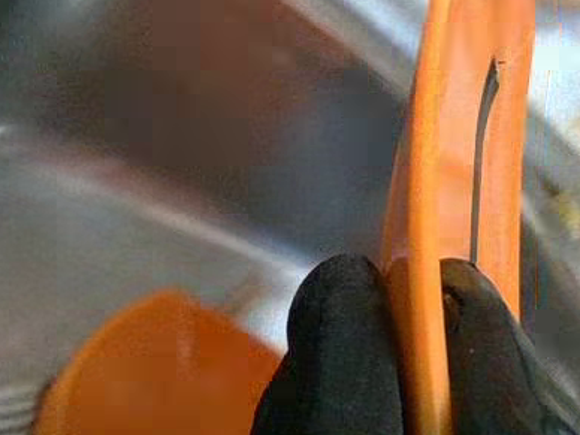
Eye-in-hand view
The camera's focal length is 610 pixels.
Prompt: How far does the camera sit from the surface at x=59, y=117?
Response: 290 mm

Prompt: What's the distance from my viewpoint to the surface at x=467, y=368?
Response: 64 mm

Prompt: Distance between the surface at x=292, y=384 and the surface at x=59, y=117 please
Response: 258 mm

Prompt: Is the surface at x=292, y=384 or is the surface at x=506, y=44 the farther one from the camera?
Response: the surface at x=506, y=44

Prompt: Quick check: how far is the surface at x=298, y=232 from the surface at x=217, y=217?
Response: 54 mm

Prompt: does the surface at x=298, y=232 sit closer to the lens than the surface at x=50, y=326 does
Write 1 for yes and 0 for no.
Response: 0

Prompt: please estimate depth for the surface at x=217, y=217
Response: 363 mm

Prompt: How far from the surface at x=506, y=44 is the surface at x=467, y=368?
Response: 128 mm

